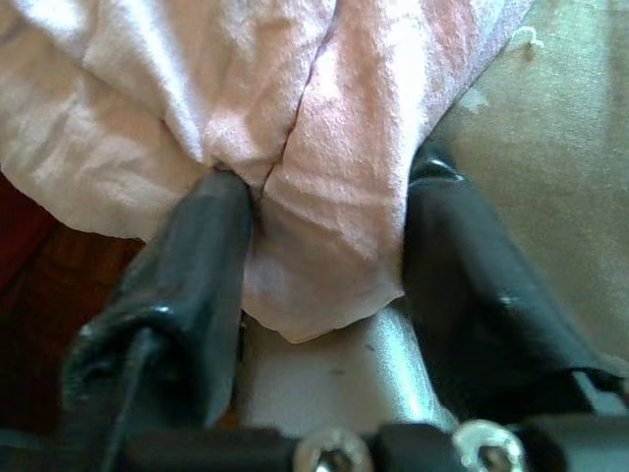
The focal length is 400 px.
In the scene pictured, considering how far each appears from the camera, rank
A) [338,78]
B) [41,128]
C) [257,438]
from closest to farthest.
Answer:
[257,438], [338,78], [41,128]

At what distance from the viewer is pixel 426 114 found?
0.074 m

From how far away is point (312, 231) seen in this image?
80 mm

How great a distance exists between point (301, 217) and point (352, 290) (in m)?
0.022

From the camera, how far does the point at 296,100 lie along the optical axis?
3.03 inches

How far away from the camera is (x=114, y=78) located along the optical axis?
0.307 ft

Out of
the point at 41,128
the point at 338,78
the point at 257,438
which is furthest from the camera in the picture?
the point at 41,128

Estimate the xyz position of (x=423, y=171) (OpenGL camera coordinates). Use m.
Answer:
(0.020, 0.011, -0.071)

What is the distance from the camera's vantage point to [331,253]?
8.1cm

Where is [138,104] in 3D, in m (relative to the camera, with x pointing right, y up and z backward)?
(-0.042, 0.031, -0.095)

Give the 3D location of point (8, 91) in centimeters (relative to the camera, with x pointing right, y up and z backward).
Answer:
(-8.3, 3.9, -10.7)

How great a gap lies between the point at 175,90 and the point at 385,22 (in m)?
0.047

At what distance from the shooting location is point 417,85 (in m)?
0.072

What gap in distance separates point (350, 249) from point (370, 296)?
0.66 inches

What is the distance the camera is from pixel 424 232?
0.066 metres

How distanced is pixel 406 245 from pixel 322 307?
32 mm

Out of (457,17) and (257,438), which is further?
(457,17)

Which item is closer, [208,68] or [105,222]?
[208,68]

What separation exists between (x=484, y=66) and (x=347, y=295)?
5.9cm

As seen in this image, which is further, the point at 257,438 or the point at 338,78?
the point at 338,78

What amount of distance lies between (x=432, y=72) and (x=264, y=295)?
62 millimetres

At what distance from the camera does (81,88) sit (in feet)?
0.331

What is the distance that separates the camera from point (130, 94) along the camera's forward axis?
3.68 inches
